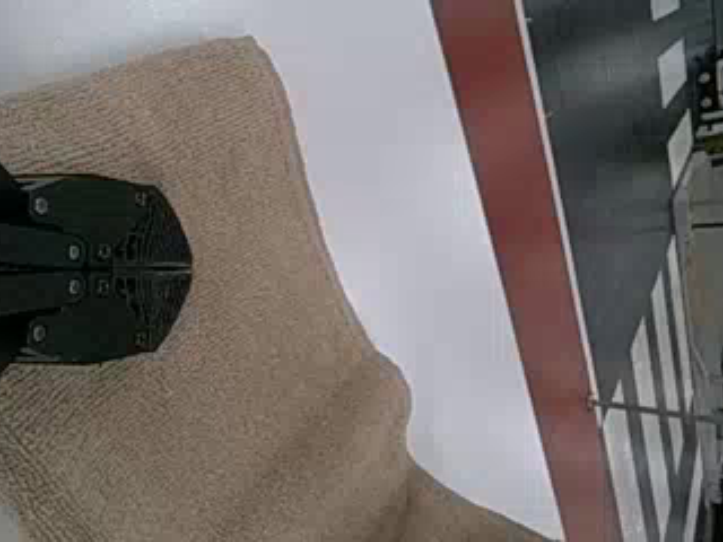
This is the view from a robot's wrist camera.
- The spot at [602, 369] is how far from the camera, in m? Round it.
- Approximately 3.41 m.
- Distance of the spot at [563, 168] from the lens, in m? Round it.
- Approximately 2.90 m.
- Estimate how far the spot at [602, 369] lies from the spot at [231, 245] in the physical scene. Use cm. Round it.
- Approximately 370 cm.
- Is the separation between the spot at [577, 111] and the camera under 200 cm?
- No.
